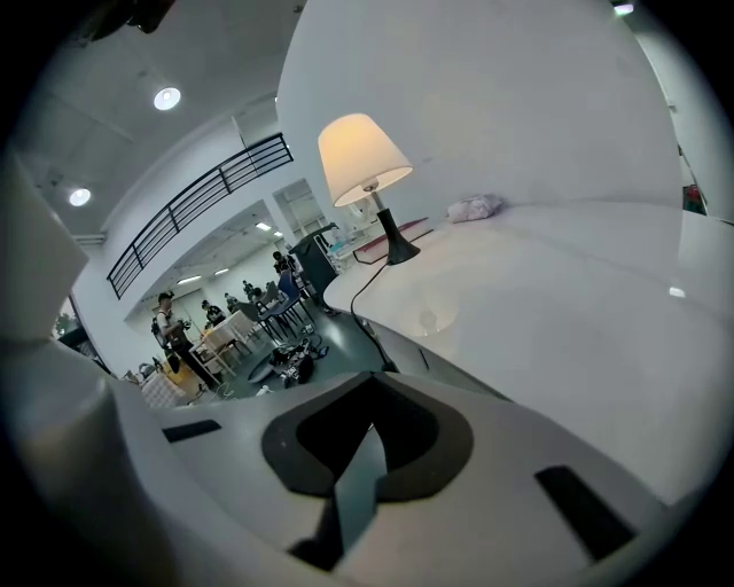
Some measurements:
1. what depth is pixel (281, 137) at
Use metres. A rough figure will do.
Close to 2.79 metres.
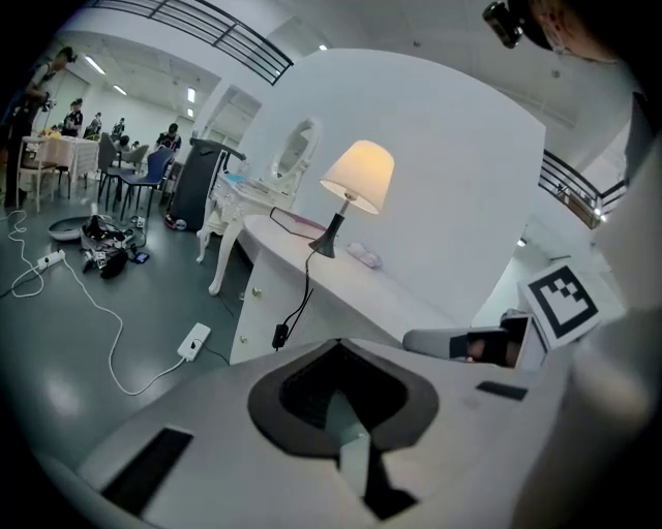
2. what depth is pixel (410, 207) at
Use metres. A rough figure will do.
Close to 0.72 metres.
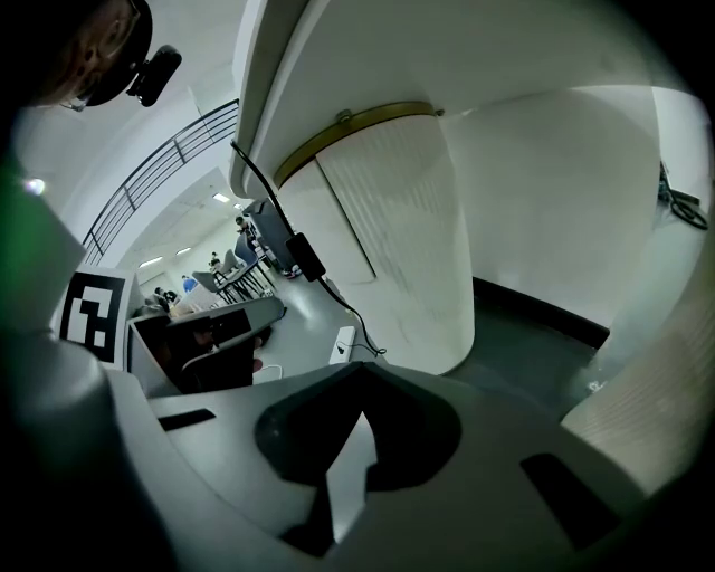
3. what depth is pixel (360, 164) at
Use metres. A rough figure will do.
Close to 0.21 metres.
